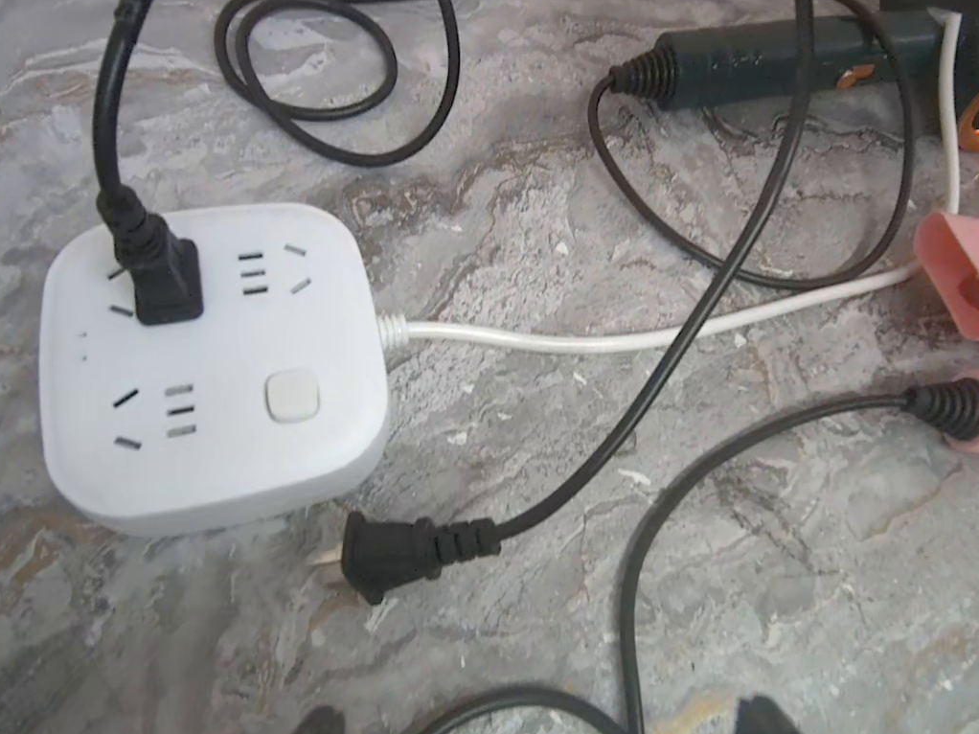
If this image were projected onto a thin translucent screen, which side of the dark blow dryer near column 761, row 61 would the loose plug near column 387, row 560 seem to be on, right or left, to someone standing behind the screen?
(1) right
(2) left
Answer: (1) right
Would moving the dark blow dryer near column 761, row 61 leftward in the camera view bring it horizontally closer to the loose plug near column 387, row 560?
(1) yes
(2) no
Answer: (1) yes
